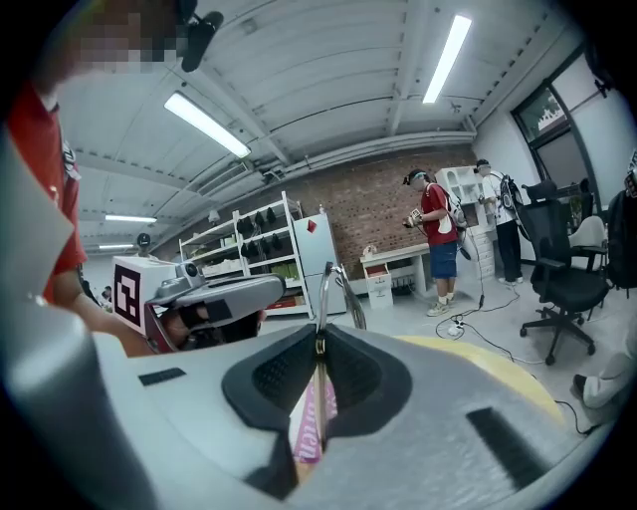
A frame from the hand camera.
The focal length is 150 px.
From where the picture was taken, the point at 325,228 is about 6.9 feet away.
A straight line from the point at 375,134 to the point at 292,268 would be 9.7 feet long.
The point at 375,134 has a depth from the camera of 7.7 feet.
